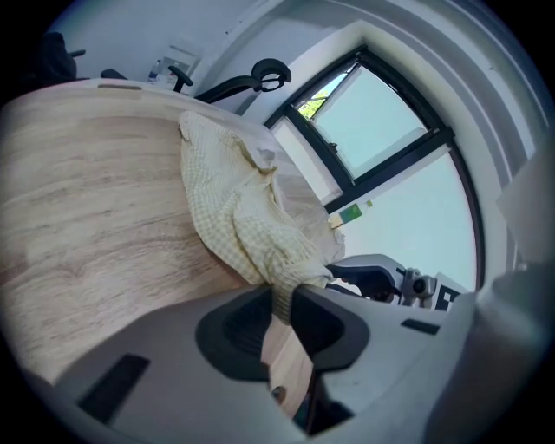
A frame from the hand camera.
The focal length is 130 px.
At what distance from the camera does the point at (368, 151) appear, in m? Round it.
0.91
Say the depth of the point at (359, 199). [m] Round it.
0.83
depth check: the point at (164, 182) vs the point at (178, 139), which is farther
point at (178, 139)
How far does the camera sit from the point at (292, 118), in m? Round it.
0.90
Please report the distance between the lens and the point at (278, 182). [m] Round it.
0.39
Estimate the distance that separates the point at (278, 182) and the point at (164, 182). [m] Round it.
0.30
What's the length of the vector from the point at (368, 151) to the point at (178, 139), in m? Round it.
1.29
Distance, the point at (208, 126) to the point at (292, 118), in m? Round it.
0.98
